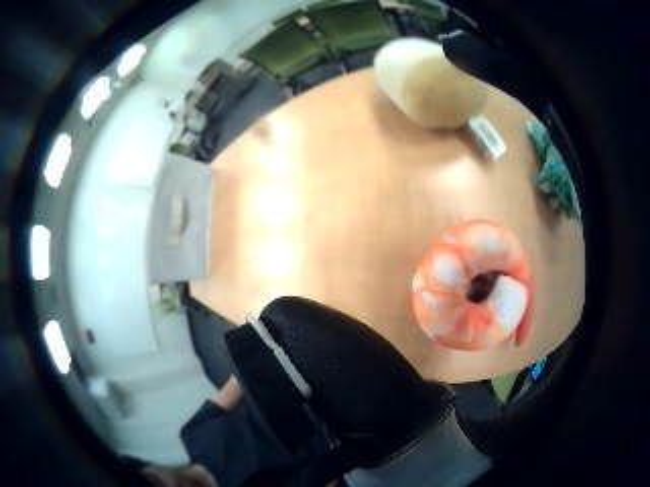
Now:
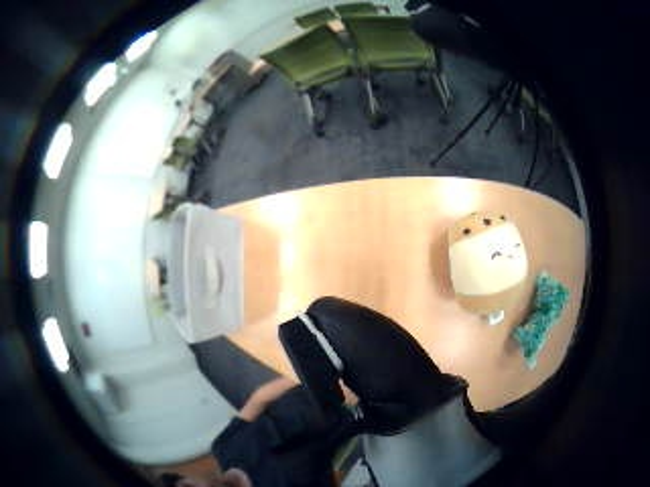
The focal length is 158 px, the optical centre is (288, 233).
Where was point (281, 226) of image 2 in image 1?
[241, 155]
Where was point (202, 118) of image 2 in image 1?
[196, 126]
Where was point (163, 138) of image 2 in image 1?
[160, 147]
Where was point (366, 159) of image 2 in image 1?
hidden
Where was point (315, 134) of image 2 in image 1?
hidden
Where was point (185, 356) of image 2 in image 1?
[191, 361]
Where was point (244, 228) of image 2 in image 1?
[215, 176]
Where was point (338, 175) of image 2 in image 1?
hidden
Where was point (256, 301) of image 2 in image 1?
[221, 239]
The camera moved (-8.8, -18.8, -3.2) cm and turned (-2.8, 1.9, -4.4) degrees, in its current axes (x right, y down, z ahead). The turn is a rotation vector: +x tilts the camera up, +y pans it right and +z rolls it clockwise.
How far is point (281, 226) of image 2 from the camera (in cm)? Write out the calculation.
Match in image 1: (241, 155)
Lens distortion: too large to triangulate
Depth ≈ 35.2 cm
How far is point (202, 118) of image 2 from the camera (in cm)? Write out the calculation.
Match in image 1: (196, 126)
Lens distortion: too large to triangulate
Depth ≈ 252.7 cm
